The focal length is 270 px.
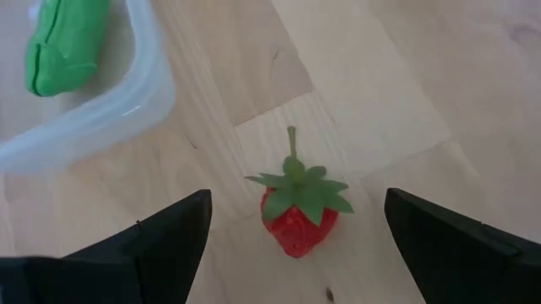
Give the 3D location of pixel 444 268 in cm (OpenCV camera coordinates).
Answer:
(4.7, 3.2, 7.5)

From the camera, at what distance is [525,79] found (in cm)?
11.8

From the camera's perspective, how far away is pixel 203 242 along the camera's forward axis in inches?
3.80

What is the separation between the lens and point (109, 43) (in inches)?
6.39

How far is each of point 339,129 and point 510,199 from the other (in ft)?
0.24

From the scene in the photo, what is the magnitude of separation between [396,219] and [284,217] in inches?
1.58

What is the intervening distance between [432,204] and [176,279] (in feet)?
0.27

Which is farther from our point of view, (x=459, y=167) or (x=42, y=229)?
(x=42, y=229)

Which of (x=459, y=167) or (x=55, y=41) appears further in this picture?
(x=55, y=41)

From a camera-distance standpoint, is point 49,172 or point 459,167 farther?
point 49,172

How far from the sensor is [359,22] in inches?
5.41

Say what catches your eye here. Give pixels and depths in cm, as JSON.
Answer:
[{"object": "strawberry", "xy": [296, 209], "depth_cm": 10.1}]

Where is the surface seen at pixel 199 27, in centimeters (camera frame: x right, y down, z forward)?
(-4.1, -7.1, 15.4)

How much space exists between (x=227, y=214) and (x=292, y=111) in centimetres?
5.8

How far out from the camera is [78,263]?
0.04 m

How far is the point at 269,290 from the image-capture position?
0.12m

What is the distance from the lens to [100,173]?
0.478 feet

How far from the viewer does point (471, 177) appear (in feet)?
0.38
